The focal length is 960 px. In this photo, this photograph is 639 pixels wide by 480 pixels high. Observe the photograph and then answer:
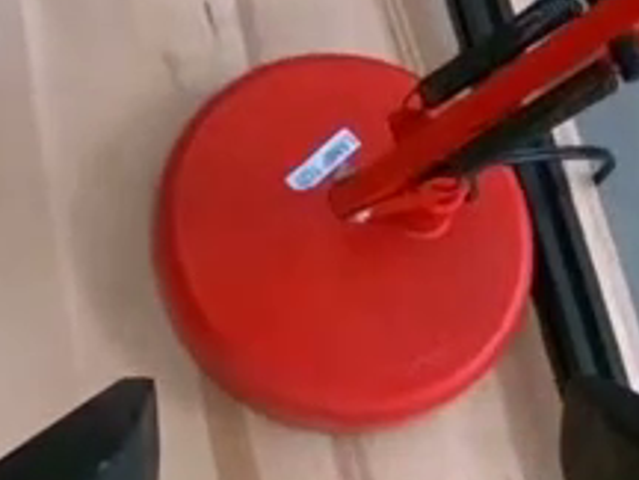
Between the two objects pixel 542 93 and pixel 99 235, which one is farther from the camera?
pixel 99 235

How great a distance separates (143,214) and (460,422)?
14.6 centimetres

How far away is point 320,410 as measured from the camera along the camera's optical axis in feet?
1.108

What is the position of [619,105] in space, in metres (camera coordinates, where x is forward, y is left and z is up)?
(1.523, -0.470, 0.211)

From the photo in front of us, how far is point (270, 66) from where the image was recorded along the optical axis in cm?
37.4

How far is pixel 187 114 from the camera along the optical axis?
38.6cm

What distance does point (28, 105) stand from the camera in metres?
0.371

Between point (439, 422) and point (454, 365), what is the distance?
31 millimetres

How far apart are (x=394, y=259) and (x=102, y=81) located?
13.7 cm

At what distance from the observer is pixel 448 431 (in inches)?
14.53

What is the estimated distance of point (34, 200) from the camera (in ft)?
1.180

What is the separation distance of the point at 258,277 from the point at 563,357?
13.0 cm

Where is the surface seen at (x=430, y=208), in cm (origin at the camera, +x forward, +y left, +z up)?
(34.5, -3.9, 1.1)

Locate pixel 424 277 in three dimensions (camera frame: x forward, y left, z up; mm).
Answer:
(358, -39, -14)

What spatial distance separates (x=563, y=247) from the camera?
0.389 meters

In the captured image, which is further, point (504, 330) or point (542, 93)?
point (504, 330)

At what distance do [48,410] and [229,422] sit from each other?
0.213 ft

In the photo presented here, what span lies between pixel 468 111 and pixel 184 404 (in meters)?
0.152

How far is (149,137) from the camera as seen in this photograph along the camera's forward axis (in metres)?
0.379

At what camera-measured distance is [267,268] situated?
0.345 metres
